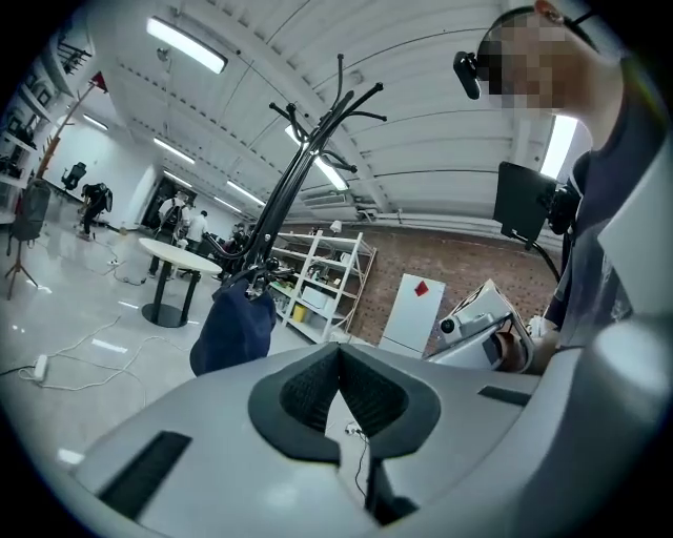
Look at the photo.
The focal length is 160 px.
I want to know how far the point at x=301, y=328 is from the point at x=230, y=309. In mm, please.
2668 mm.

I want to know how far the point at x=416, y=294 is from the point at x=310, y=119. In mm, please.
2516 mm.

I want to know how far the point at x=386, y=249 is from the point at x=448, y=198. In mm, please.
1338 mm.

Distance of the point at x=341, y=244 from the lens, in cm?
280.1 cm.

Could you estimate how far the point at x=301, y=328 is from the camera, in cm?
261.9 cm.

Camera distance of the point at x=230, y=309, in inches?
8.1 in.

